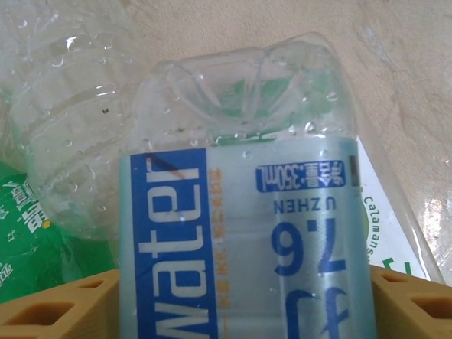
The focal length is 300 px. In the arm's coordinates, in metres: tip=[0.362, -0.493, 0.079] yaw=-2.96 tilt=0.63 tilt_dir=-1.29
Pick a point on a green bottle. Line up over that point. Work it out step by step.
Green bottle: pixel (38, 258)
Spot straight below the gripper: (247, 258)
Offset right in the picture ~ -0.083 m
Offset up in the picture ~ 0.003 m
Picture right, in the arm's axes = (cos(yaw), sin(yaw)) = (cos(-2.96), sin(-2.96)) = (-0.984, -0.181)
Picture up, in the arm's axes = (-sin(yaw), cos(yaw)) = (0.181, -0.984)
Move = offset right * picture right + offset up * picture up = -0.083 * (-0.984, -0.181) + 0.003 * (0.181, -0.984) = (0.082, 0.012) m
New position = tip + move = (0.362, -0.493) + (0.082, 0.012) = (0.444, -0.481) m
Length of the move = sqrt(0.082**2 + 0.012**2) = 0.083 m
Lined up before moving (within 0.02 m)? 0.083 >= 0.02, so no
